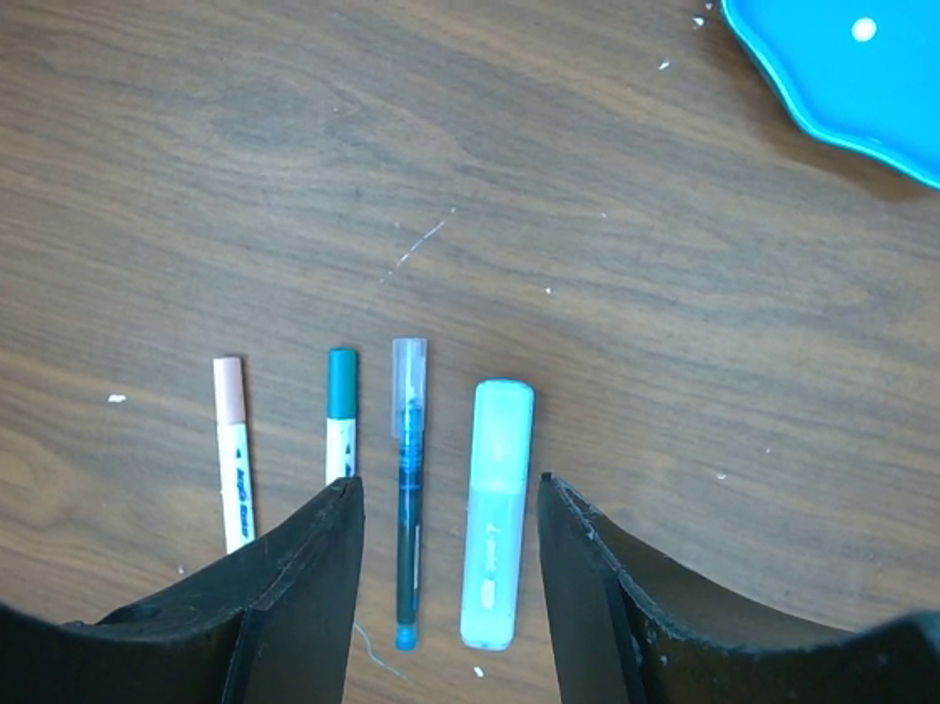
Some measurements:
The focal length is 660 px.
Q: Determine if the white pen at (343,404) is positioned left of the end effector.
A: Yep
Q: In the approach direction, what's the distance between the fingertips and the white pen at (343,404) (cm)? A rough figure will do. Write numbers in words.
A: Ten centimetres
